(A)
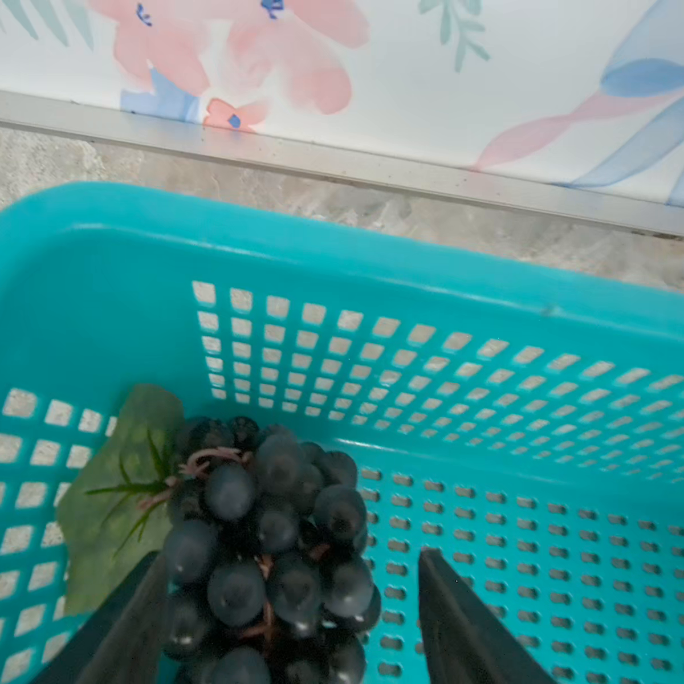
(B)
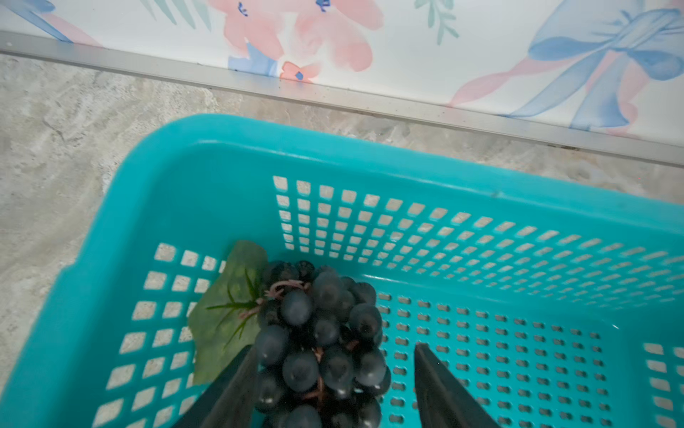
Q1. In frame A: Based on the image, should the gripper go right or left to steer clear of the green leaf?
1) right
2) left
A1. 1

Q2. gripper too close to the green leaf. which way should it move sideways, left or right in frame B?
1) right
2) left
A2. 1

